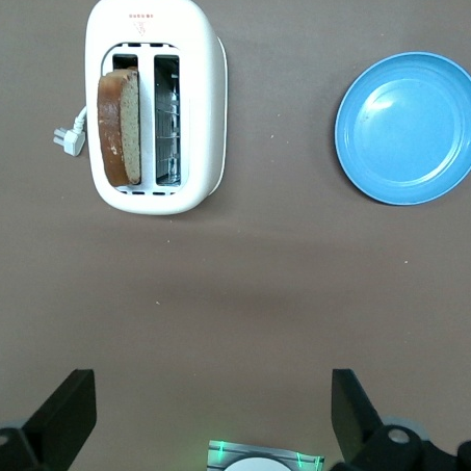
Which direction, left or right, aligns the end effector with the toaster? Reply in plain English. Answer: I'd say left.
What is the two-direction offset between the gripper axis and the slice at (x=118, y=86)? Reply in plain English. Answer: The gripper should go 9.3 cm to the left and 16.4 cm up.
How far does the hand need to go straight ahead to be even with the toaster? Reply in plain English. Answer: Around 24.1 cm to go.
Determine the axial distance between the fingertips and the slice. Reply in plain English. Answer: Approximately 18.9 cm.
